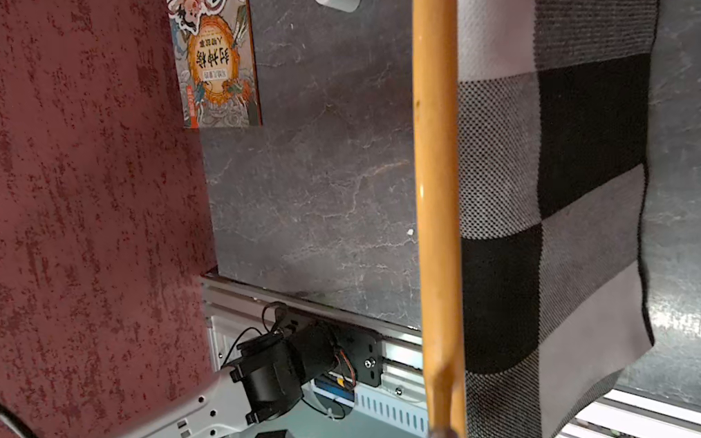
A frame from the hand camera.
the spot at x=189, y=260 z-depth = 0.858 m
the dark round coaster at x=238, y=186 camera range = dark round coaster not visible
